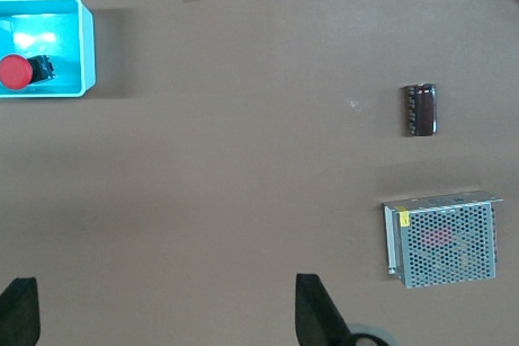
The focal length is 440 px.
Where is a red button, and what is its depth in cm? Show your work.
Pixel: (15, 71)
Edge pixels: (2, 59), (27, 85)
Apparent size = √((27 - 2)² + (85 - 59)²) = 36 px
Physical size ≈ 3.8 cm
Depth = focal length × physical size / apparent size = 440 × 3.8 / 36 = 46.4 cm
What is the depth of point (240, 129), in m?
0.55
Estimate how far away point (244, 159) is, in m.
0.56
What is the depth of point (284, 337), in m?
0.58
